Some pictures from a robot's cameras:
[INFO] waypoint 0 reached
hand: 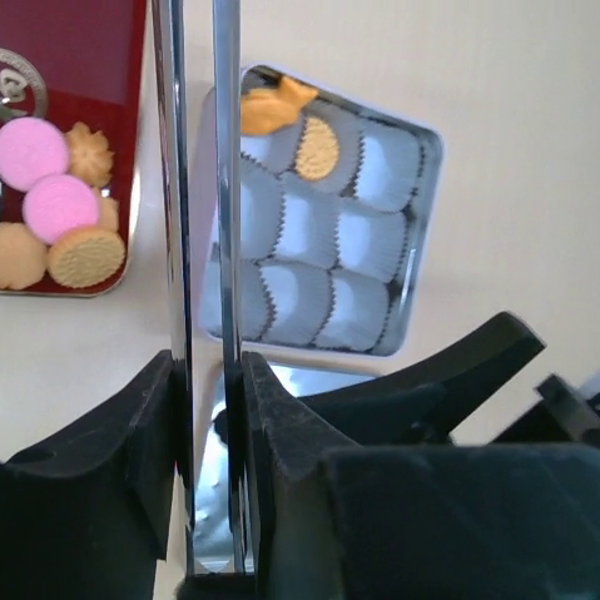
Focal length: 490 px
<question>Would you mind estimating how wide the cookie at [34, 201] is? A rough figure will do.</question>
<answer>That'd be about 0.04 metres.</answer>
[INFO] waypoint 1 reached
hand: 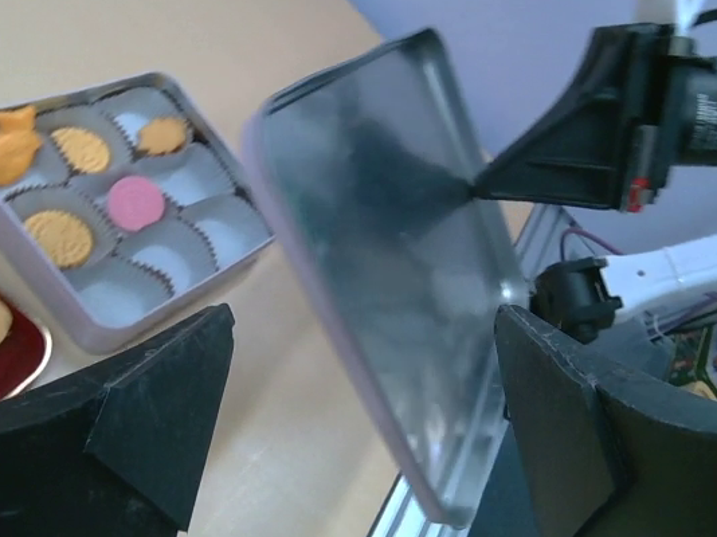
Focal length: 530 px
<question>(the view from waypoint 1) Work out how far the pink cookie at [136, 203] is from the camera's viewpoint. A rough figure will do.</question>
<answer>Looks like 0.42 metres.</answer>
